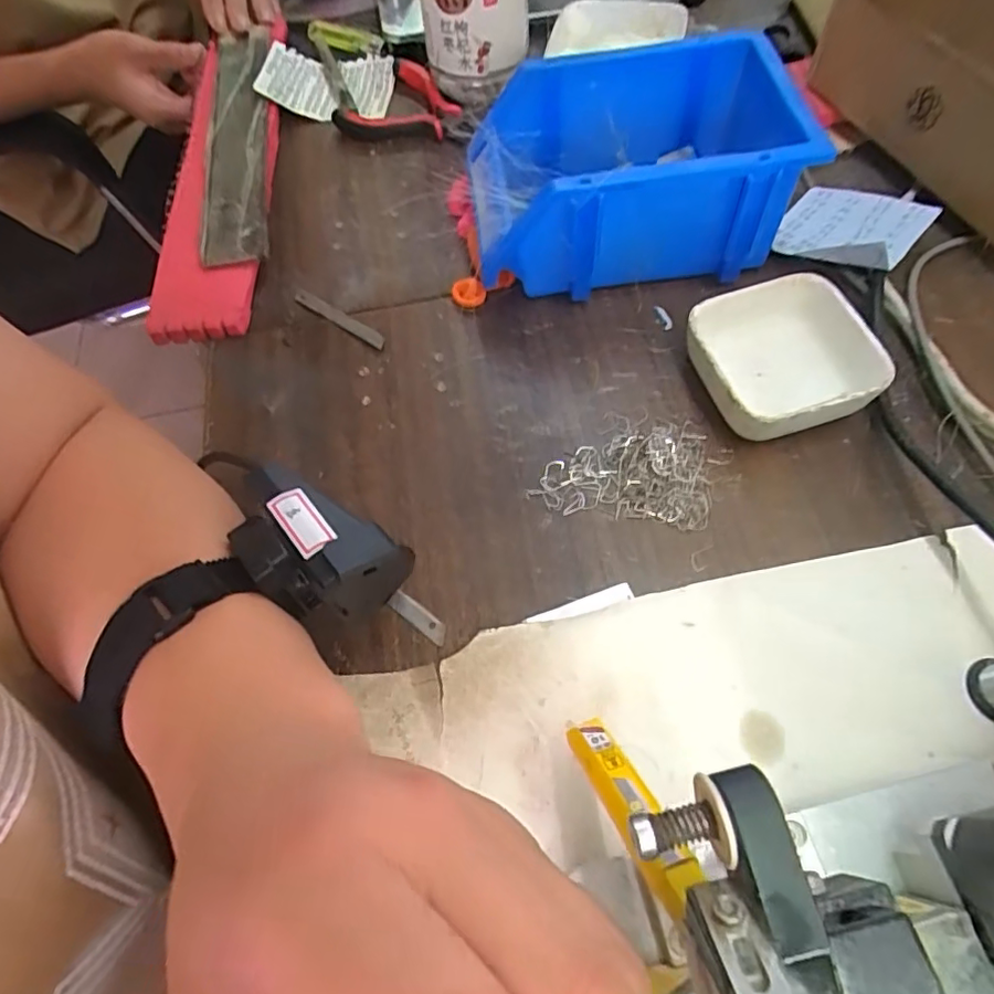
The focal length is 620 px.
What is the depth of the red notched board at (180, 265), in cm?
44.7
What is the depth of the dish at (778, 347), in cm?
33.1
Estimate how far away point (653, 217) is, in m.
0.33
